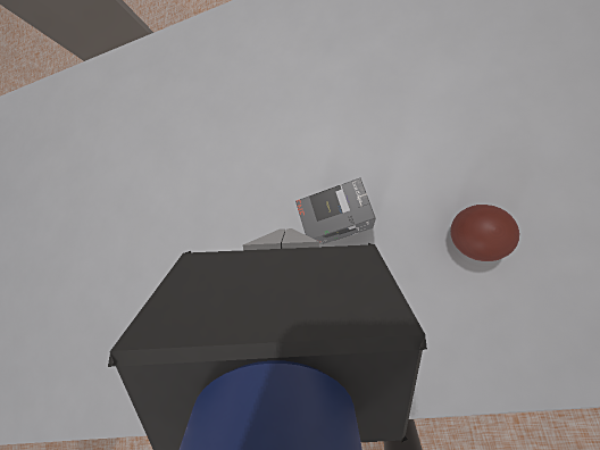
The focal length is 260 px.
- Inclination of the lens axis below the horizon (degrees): 74
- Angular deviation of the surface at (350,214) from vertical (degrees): 90
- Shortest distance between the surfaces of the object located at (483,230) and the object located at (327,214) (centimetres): 8
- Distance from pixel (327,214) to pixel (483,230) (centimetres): 14
